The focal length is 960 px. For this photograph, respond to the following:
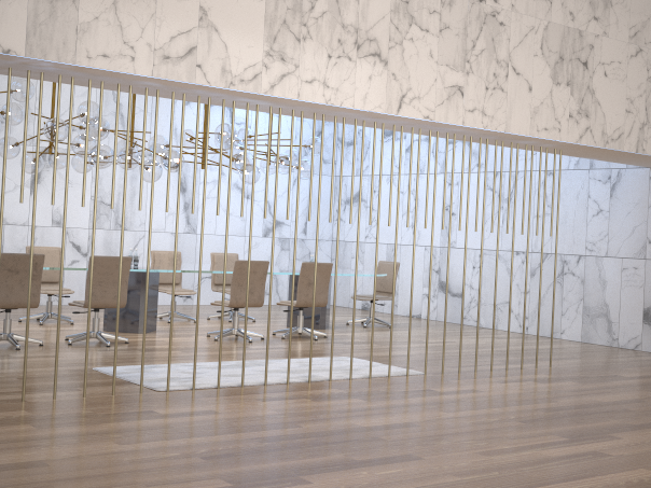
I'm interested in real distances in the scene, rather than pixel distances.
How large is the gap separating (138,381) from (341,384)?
182cm

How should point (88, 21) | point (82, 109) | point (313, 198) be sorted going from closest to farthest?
1. point (88, 21)
2. point (82, 109)
3. point (313, 198)

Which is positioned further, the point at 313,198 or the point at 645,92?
the point at 313,198

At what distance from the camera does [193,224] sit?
16.7 m

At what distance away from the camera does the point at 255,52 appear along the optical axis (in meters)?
7.91

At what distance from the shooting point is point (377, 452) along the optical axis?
603 centimetres

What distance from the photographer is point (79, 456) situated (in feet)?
18.2

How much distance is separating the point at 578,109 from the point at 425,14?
2.42 meters

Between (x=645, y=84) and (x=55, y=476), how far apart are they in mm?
8593

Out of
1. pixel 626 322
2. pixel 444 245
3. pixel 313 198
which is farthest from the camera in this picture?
pixel 313 198

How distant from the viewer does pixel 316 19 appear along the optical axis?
8.27 meters

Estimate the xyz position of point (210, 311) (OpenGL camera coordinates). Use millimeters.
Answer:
(-1872, -1105, -15623)

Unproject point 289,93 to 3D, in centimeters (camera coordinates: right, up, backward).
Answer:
(-31, 129, -813)

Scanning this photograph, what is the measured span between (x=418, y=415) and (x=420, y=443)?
1.02 m

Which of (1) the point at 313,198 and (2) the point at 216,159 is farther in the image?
(1) the point at 313,198

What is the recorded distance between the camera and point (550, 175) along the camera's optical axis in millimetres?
14359

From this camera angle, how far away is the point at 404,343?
1246cm

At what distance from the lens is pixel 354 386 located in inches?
341

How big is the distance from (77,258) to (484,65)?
8.38m

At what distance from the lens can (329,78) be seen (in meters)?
8.39

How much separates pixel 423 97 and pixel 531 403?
9.86 ft

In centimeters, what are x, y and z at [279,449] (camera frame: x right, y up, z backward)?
(-28, -128, -598)
